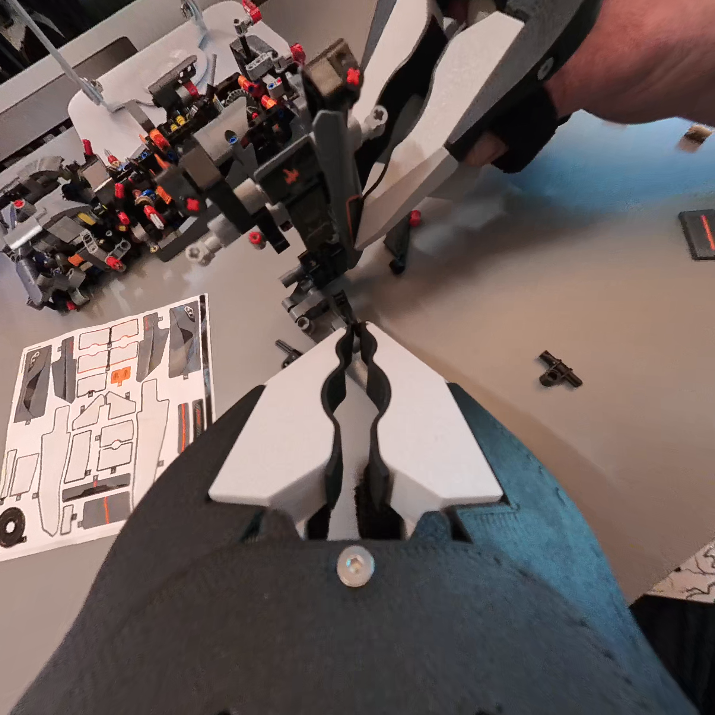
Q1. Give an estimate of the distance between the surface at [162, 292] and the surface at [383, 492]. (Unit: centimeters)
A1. 23.9 centimeters

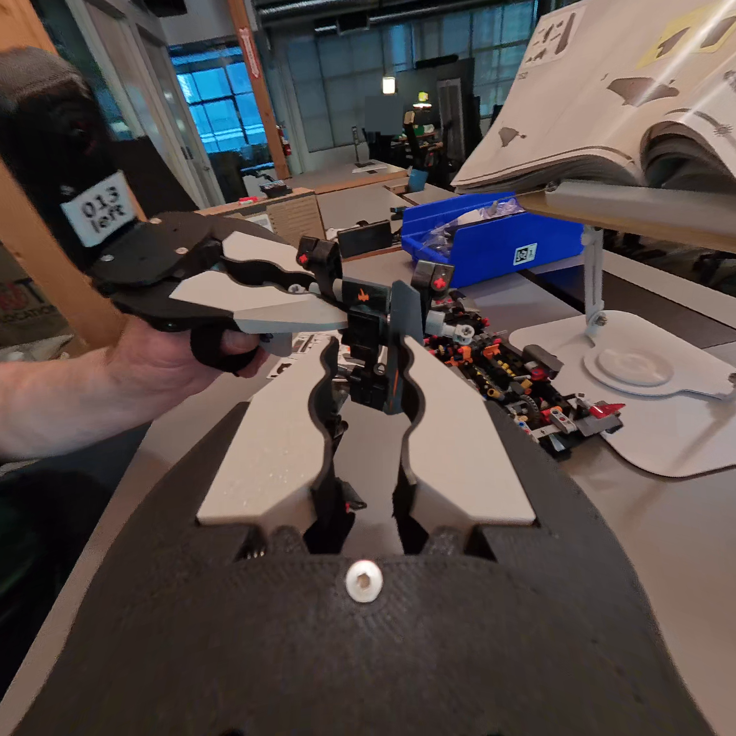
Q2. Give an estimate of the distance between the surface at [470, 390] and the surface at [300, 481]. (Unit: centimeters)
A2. 5.9 centimeters

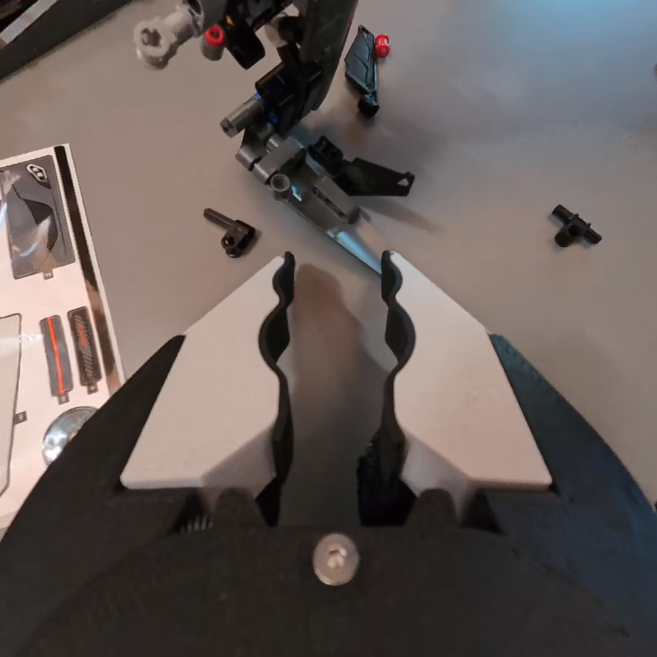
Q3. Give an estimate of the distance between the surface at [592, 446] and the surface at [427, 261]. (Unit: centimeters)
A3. 11.0 centimeters

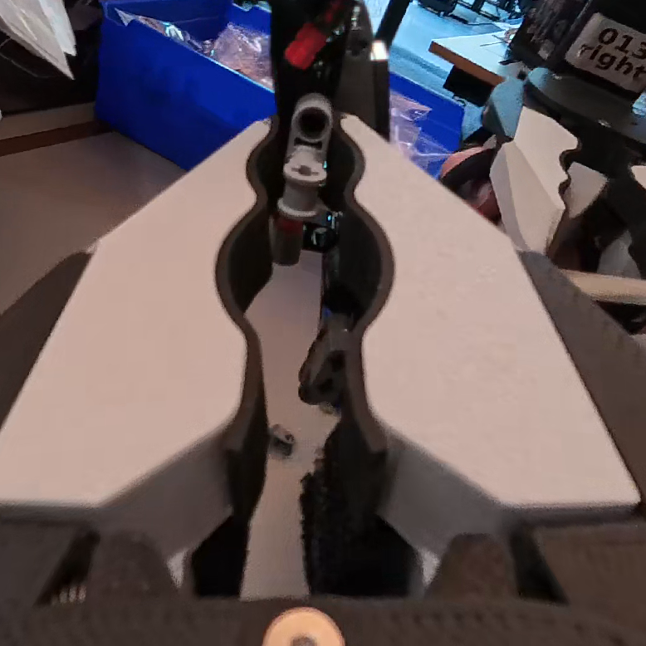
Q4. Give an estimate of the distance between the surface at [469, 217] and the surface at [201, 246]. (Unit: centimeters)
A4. 4.0 centimeters

